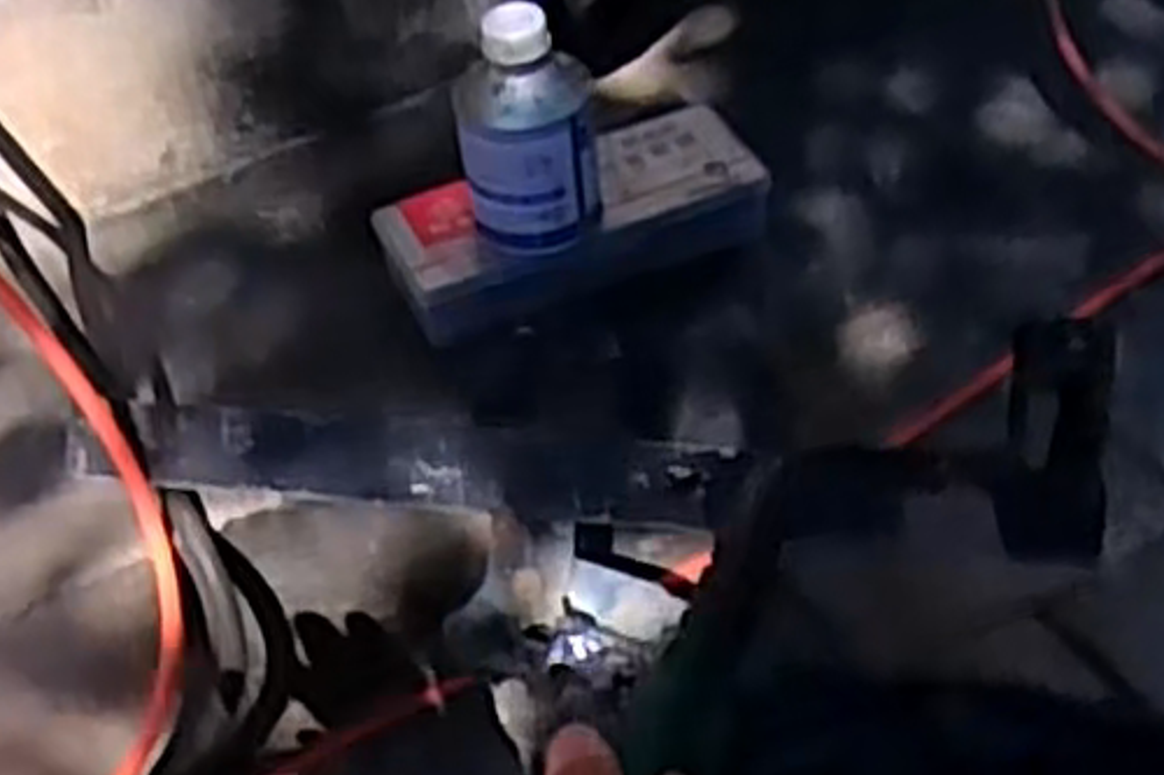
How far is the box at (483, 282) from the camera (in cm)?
81.6
